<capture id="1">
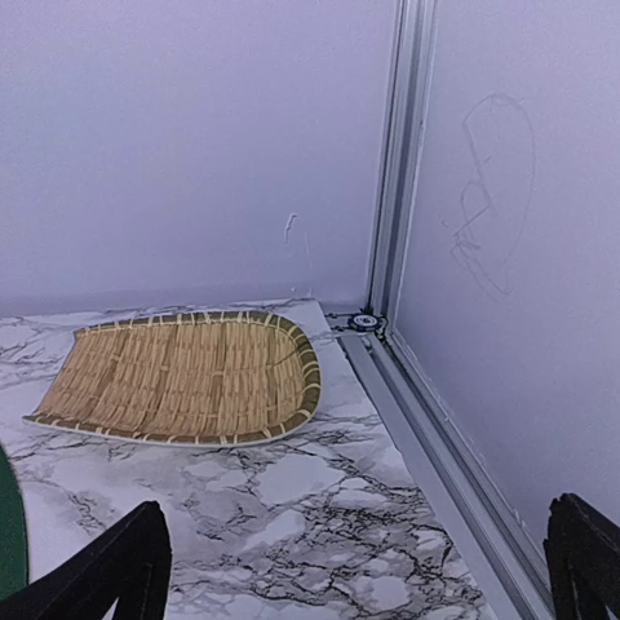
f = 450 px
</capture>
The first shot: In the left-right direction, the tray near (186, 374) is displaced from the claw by 14 centimetres left.
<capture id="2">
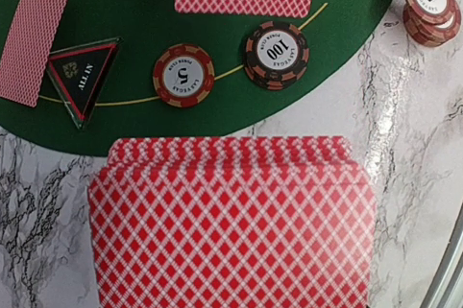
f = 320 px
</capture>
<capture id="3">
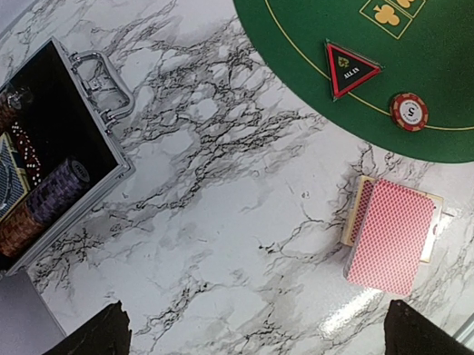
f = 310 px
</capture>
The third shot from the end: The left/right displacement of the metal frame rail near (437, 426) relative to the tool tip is 7 centimetres right.
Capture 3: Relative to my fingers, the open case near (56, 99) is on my left.
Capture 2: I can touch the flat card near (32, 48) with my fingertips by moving 15 centimetres left, 6 centimetres up and 16 centimetres forward.
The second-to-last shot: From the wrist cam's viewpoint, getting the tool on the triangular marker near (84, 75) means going up.
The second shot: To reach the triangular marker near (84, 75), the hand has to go left.
